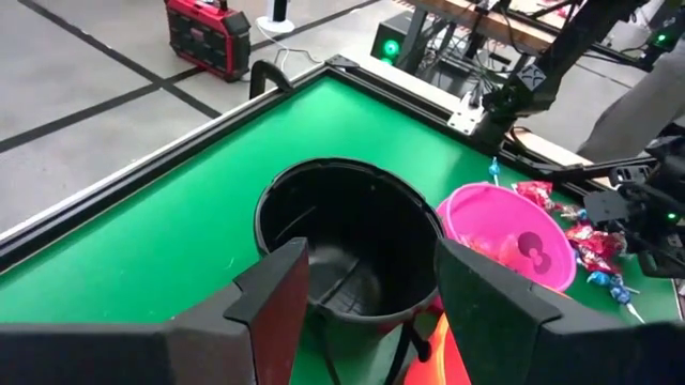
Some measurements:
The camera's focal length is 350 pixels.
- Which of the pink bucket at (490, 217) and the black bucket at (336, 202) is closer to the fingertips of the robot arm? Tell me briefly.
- The closer one is the black bucket.
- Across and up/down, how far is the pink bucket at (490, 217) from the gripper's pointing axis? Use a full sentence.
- It's 18.6 cm to the right and 13.2 cm down in the gripper's frame.
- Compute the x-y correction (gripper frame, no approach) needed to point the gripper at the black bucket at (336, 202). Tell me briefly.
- It's 2.0 cm to the left and 8.7 cm down.
